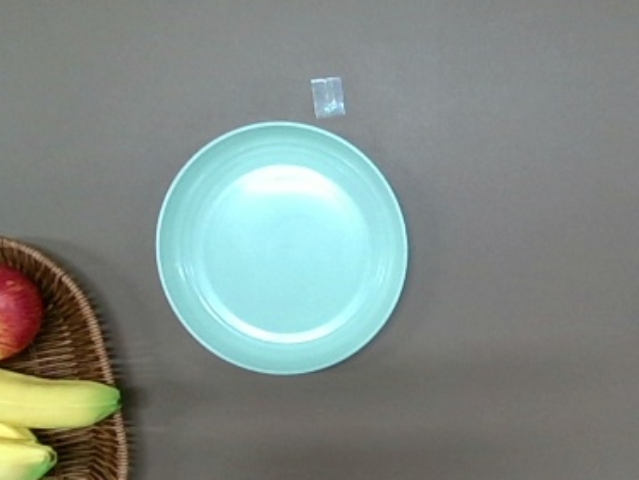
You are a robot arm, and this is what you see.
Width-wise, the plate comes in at twenty centimetres.
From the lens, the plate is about fifty-four centimetres away.
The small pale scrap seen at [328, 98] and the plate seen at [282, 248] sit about twelve centimetres from each other.
